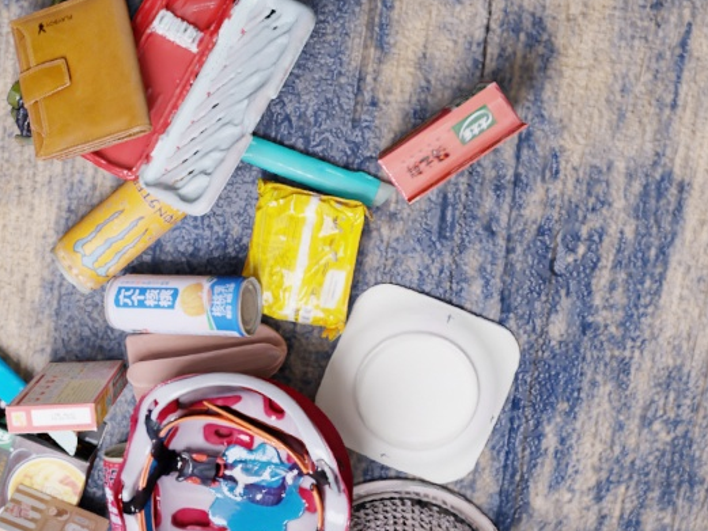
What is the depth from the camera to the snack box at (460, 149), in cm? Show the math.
Opposite edges: (390, 181), (509, 101)
True size across the view: about 12.0 cm
Size in pixels = sqrt((509 - 390)^2 + (181 - 101)^2) = 143 px
Focal length: about 1250 px
Depth = focal length * true size / size in pixels = 1250 * 12.0 / 143 = 104.9 cm
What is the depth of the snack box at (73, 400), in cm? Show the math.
Opposite edges: (12, 400), (119, 395)
True size across the view: about 9.5 cm
Size in pixels = sqrt((119 - 12)^2 + (400 - 395)^2) = 107 px
Depth = focal length * true size / size in pixels = 1250 * 9.5 / 107 = 111.0 cm
